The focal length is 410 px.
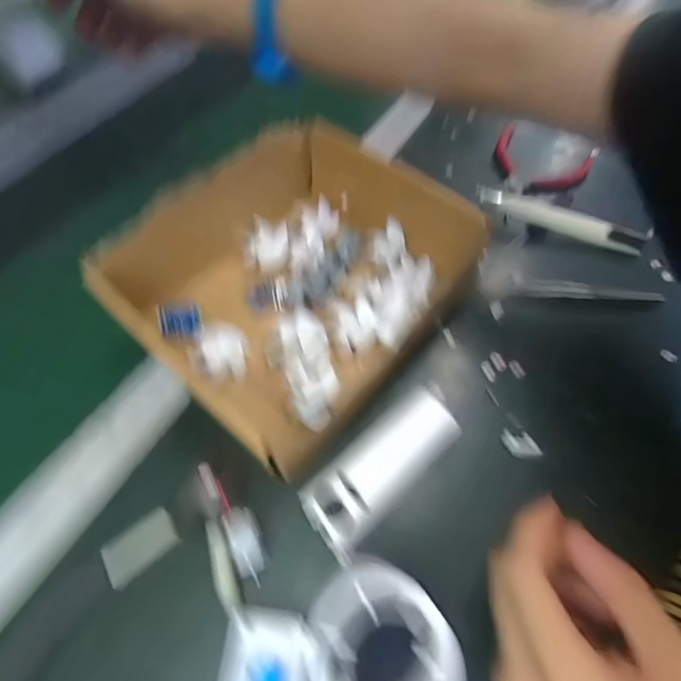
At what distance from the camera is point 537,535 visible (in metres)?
0.19

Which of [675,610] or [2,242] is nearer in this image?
[675,610]

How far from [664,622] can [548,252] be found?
27.7 centimetres

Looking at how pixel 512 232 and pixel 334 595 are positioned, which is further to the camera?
pixel 512 232

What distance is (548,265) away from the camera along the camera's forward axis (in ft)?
1.20

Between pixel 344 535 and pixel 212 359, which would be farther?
pixel 212 359

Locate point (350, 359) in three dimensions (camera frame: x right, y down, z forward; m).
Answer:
(0.007, 0.013, 0.290)

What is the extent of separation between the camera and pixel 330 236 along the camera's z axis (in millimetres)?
341

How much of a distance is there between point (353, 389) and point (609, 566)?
160mm

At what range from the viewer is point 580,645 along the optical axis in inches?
6.40

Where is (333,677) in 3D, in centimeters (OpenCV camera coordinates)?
(-0.3, 13.8, 16.8)

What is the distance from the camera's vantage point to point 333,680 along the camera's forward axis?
167mm

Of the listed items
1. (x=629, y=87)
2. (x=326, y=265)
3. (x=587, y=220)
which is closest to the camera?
(x=629, y=87)

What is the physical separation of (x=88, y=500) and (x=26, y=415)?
0.905 feet

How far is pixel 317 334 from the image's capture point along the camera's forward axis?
0.29m

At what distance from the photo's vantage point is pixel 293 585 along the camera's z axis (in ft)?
0.86

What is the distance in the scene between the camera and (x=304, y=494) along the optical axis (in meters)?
0.24

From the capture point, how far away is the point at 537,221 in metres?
0.35

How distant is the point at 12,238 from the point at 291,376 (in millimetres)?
381

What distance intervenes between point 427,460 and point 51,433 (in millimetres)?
429

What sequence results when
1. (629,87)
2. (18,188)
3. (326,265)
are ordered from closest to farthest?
(629,87) → (326,265) → (18,188)

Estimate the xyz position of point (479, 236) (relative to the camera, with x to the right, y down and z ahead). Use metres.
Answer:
(0.095, -0.071, 0.283)

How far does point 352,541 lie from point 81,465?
180mm
